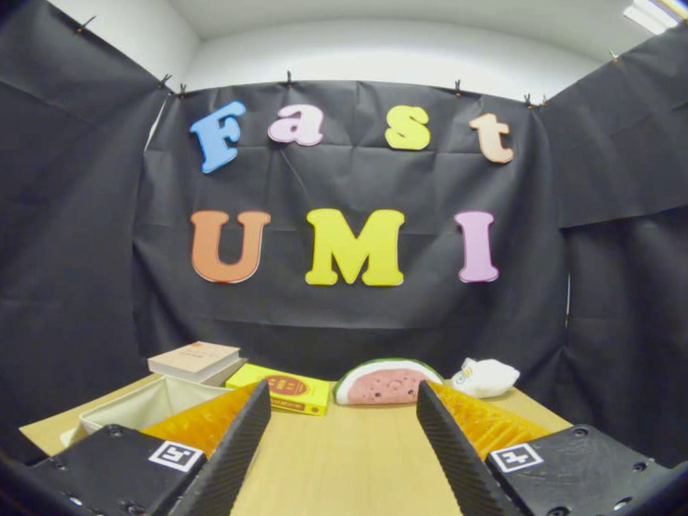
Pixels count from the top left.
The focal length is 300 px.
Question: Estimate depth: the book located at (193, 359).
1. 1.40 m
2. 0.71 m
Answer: 2.

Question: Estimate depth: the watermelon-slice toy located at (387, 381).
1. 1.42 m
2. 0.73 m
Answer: 2.

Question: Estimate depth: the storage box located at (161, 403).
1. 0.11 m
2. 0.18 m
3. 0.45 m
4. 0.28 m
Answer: 3.

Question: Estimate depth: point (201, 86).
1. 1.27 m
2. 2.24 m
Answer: 1.

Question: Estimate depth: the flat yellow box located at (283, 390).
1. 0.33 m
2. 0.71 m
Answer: 2.

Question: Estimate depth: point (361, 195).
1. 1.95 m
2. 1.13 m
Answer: 2.

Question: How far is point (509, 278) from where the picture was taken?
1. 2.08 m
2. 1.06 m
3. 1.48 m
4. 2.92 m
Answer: 2.

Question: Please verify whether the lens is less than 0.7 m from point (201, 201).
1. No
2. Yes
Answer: 1.

